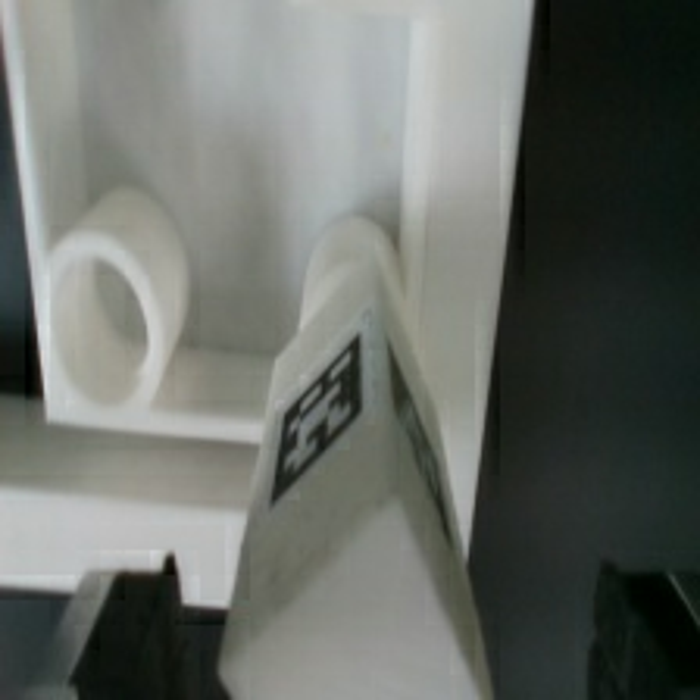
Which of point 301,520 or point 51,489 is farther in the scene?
point 51,489

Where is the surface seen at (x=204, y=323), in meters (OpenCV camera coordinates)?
(-0.048, -0.004, 0.157)

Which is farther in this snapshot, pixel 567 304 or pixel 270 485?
pixel 567 304

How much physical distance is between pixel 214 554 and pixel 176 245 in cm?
5.3

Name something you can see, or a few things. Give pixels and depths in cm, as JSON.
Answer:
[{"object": "round white peg", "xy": [114, 307], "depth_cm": 15.4}]

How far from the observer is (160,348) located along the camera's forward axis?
131mm

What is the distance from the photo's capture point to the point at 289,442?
9.8 centimetres

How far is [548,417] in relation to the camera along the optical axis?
17.2 cm

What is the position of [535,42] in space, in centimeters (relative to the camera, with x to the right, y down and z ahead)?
(5.2, -4.9, 14.3)

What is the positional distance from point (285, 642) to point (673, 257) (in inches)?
5.80

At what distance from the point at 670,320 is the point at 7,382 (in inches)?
8.66

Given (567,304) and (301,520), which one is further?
(567,304)

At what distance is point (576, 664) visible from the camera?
19.9 cm

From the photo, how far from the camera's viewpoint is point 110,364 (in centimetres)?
14.5

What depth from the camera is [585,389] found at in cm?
16.9

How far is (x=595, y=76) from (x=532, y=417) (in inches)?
2.54

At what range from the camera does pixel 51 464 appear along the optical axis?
6.00 inches

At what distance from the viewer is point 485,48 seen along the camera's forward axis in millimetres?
115
